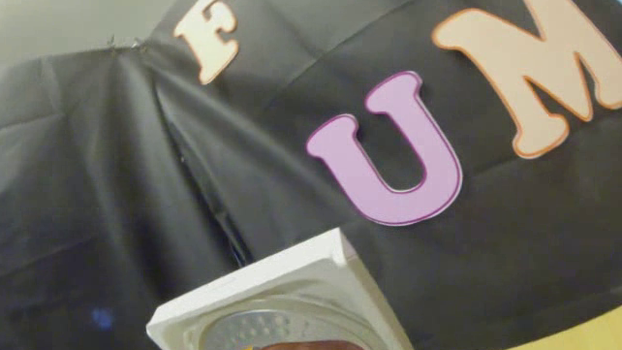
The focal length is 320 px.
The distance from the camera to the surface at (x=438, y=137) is 55 centimetres.
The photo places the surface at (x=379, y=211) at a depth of 64 centimetres.
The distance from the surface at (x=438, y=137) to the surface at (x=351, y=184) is 22 centimetres.
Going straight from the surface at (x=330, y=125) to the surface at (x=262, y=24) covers 37 centimetres.
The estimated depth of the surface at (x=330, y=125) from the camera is 67 centimetres.
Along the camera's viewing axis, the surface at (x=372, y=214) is 65 centimetres out.
